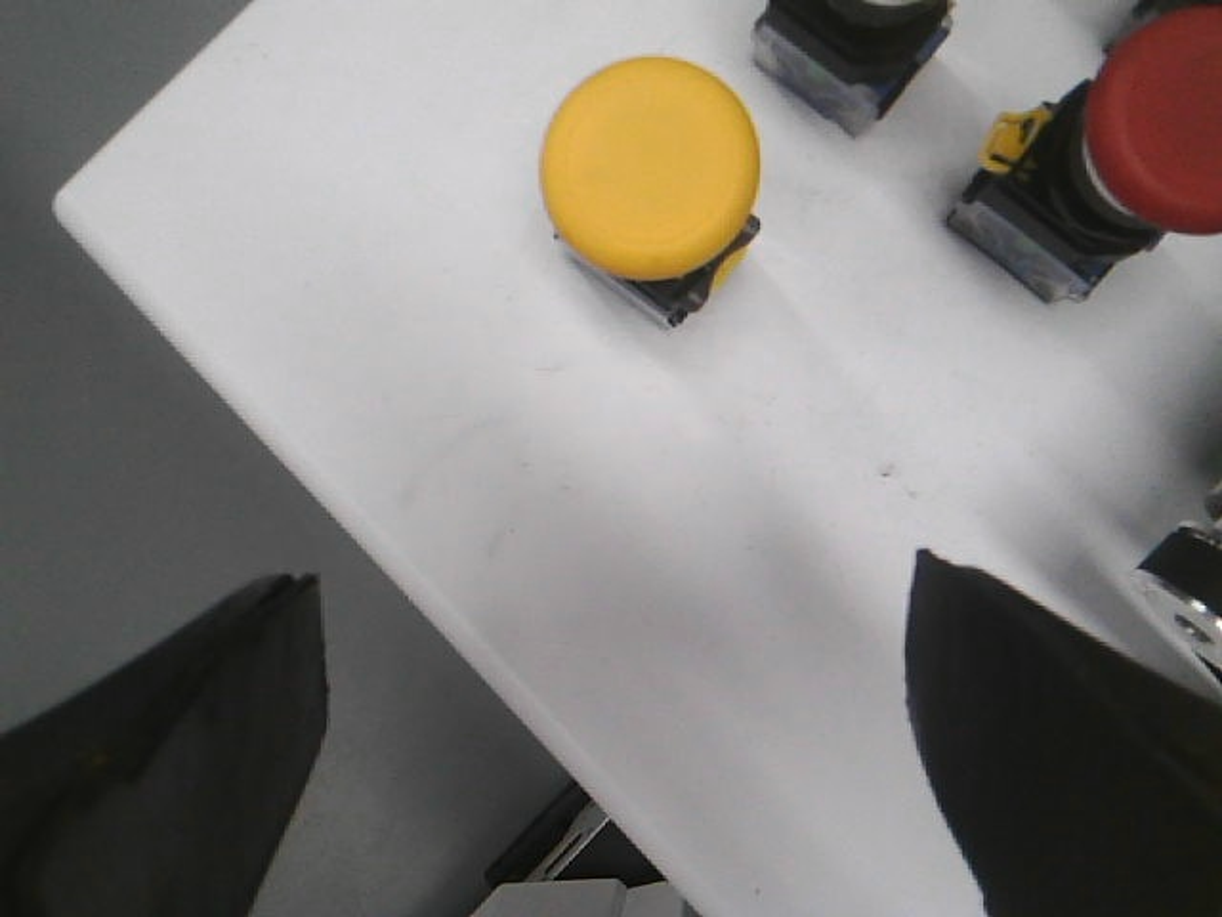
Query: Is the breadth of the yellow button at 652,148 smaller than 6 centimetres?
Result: Yes.
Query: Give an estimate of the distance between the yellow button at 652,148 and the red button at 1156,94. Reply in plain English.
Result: Approximately 8.3 centimetres.
